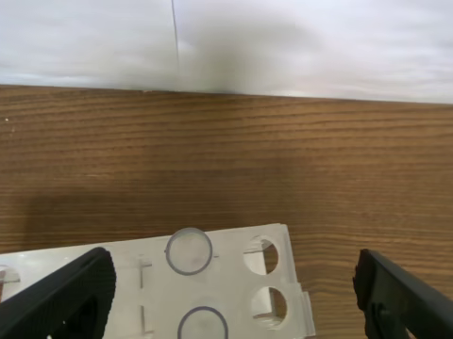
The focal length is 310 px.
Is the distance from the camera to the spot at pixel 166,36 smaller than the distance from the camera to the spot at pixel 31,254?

Nope

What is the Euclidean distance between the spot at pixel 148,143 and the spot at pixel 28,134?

Approx. 0.103 m

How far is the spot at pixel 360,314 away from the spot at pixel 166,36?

Approx. 0.262 m

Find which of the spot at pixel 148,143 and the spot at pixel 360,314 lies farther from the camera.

The spot at pixel 148,143

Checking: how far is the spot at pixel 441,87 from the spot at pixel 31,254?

Approx. 0.356 m

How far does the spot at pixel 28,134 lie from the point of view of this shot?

Approx. 0.267 m

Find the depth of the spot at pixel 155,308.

Approx. 0.141 m

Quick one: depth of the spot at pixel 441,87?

Approx. 0.295 m

